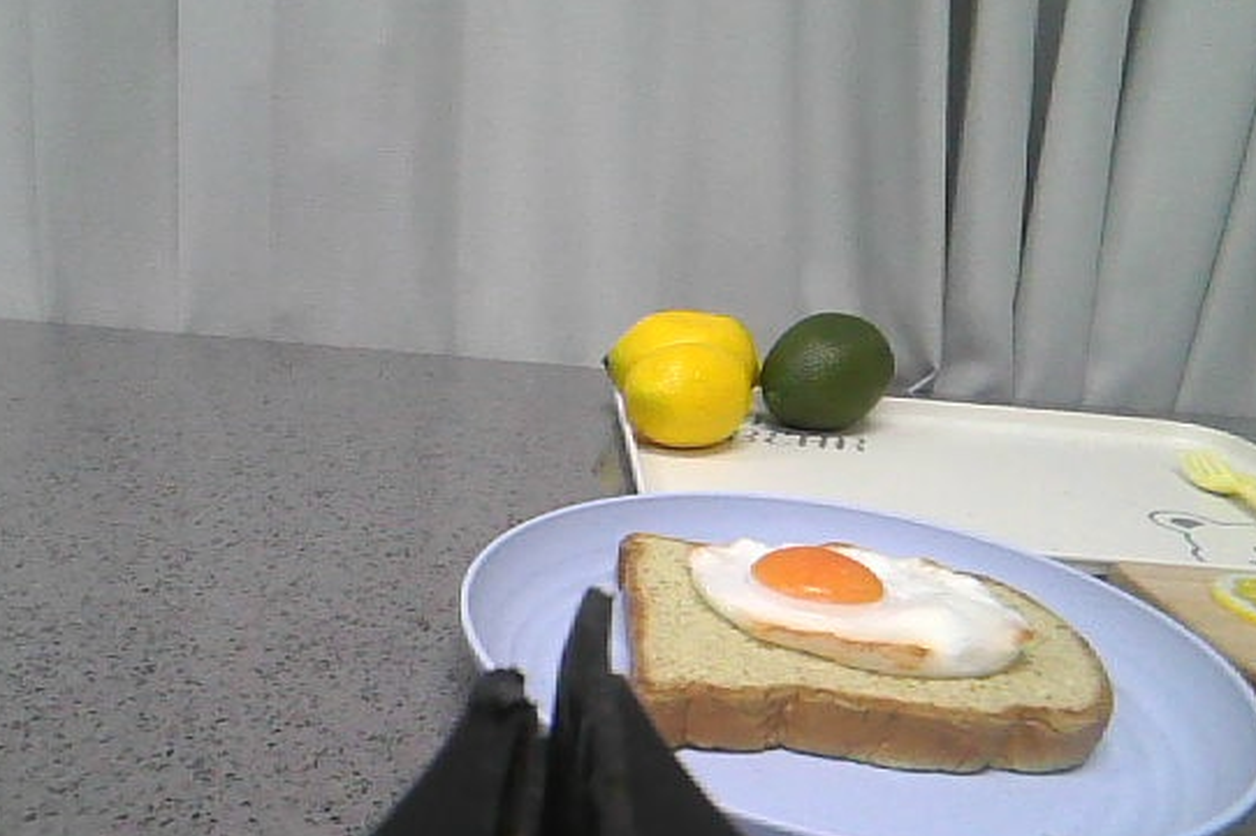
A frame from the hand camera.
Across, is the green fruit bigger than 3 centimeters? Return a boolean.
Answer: true
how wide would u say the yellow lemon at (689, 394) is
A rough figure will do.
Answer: 7 centimeters
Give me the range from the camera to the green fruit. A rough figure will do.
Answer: 63 centimeters
